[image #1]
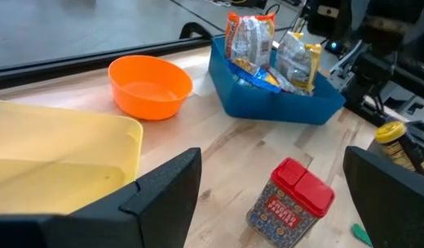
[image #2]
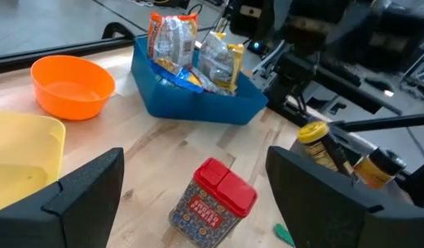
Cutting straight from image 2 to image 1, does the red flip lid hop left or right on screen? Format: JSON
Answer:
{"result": "right"}
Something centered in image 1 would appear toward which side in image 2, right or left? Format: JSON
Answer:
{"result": "left"}
